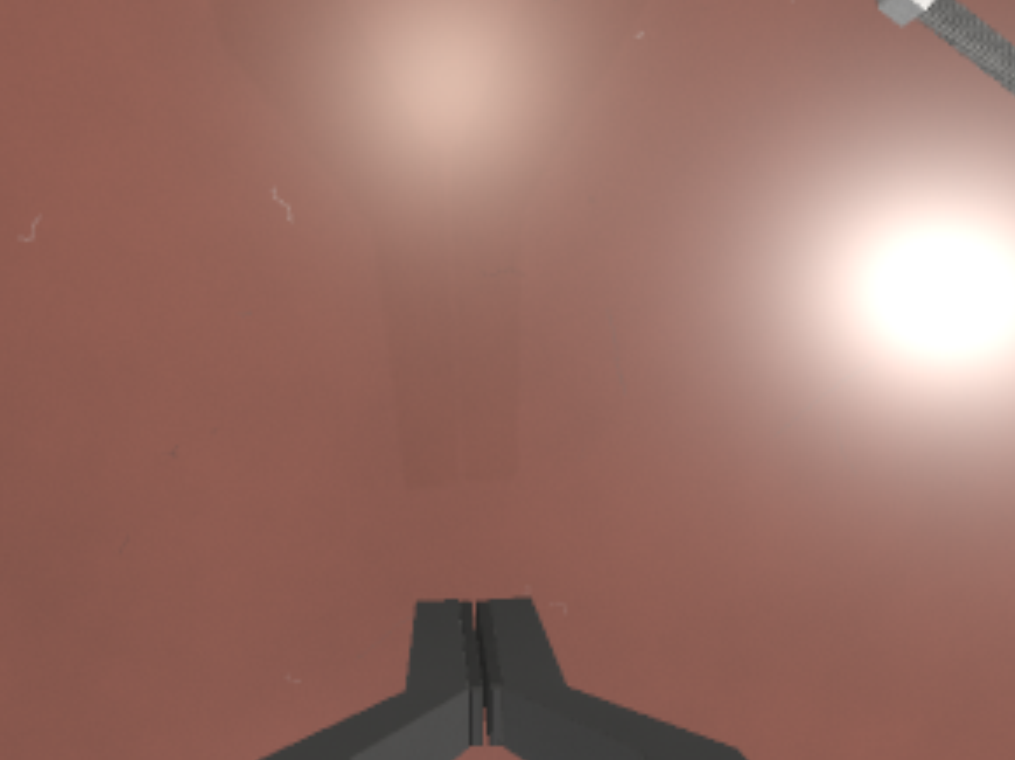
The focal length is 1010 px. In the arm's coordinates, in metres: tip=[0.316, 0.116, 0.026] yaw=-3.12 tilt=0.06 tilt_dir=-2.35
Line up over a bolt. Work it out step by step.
Bolt: at (974, 40)
Where the gripper would land: (465, 587)
Error right in the picture ≈ 0.074 m
Error up in the picture ≈ 0.087 m
Picture right, in the arm's axes = (cos(yaw), sin(yaw)) = (cos(-3.12), sin(-3.12)) = (-1.000, -0.022)
Picture up, in the arm's axes = (-sin(yaw), cos(yaw)) = (0.022, -1.000)
Move = error right × picture right + error up × picture up = 0.074 × (-1.000, -0.022) + 0.087 × (0.022, -1.000) = (-0.072, -0.089) m
New position = tip + move = (0.316, 0.116) + (-0.072, -0.089) = (0.244, 0.027) m
Length of the move = √((-0.072)² + (-0.089)²) = 0.114 m
Lined up before moving (within 0.02 m)? 0.114 ≥ 0.02, so no
